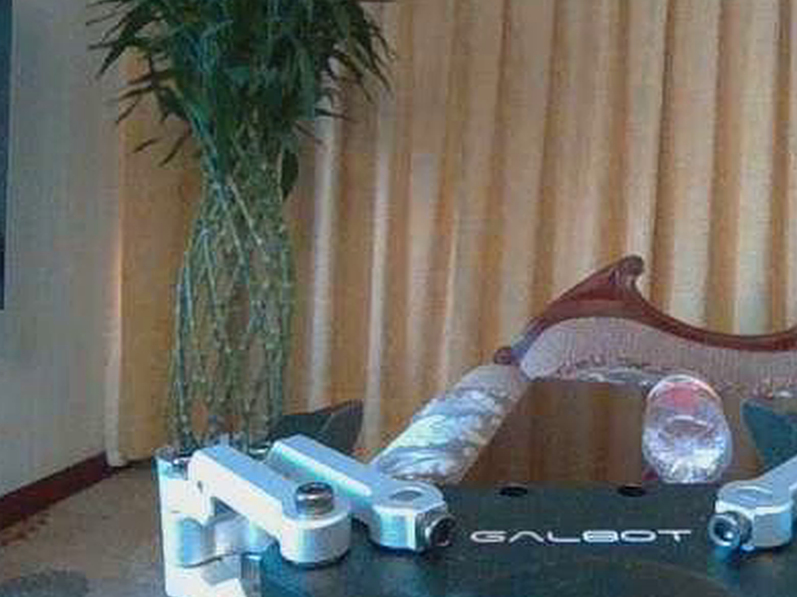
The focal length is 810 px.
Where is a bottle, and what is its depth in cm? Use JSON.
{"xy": [687, 426], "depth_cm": 59.6}
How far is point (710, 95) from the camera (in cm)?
255.0
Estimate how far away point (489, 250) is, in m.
2.669
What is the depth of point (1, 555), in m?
2.176
